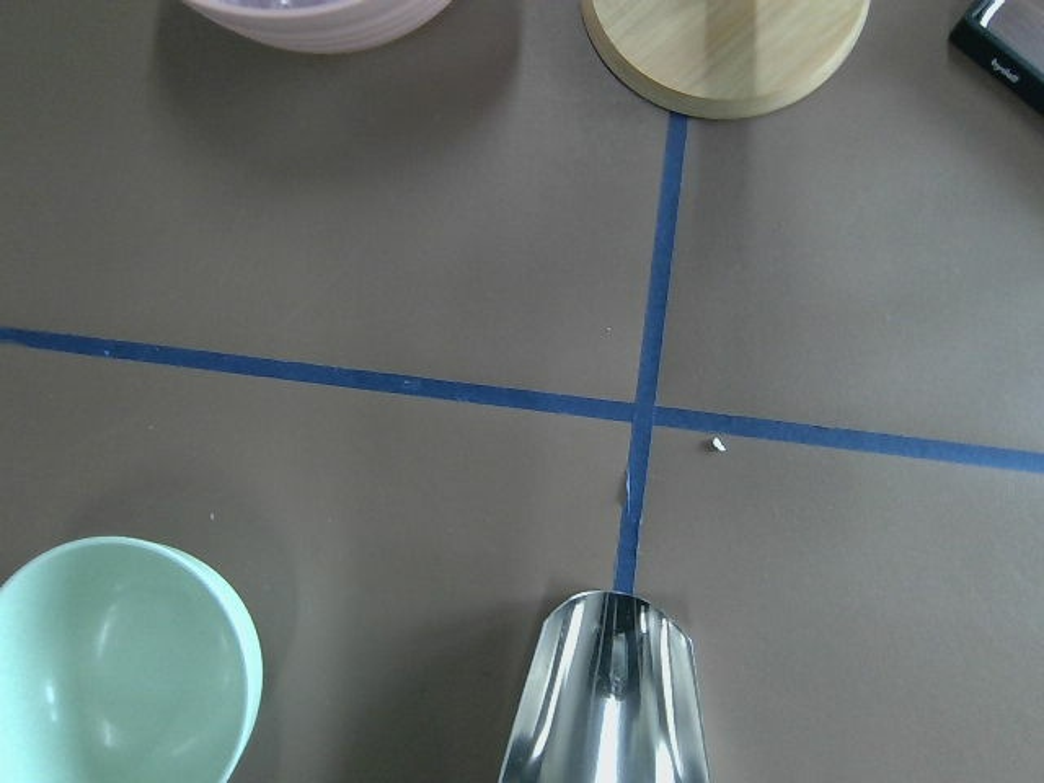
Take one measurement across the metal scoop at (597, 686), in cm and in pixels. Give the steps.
Physical size ≈ 8.0 cm
Endpoints: (526, 686), (695, 686)
Size in the image = 695 - 526 = 169 px
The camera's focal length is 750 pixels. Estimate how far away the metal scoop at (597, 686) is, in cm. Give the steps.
Distance = focal length * physical size / size in the image = 750 * 8.0 / 169 = 35.5 cm
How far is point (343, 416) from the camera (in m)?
0.393
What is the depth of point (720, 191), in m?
0.389
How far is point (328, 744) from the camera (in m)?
0.378
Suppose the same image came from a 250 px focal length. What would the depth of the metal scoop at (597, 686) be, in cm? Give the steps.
Distance = focal length * physical size / size in the image = 250 * 8.0 / 169 = 11.8 cm
